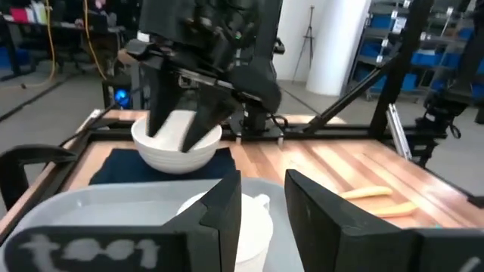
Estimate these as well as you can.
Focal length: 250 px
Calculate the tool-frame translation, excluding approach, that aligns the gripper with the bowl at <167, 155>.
Left 12.5 centimetres; down 9.3 centimetres.
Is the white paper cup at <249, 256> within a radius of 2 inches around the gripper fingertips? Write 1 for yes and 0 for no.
0
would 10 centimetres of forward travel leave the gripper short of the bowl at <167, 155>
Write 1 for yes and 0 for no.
1
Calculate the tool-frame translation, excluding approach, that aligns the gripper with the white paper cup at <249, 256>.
Left 0.6 centimetres; down 9.0 centimetres.
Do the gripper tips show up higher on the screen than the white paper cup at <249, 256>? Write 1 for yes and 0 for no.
1.
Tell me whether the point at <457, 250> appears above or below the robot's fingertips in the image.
Below.
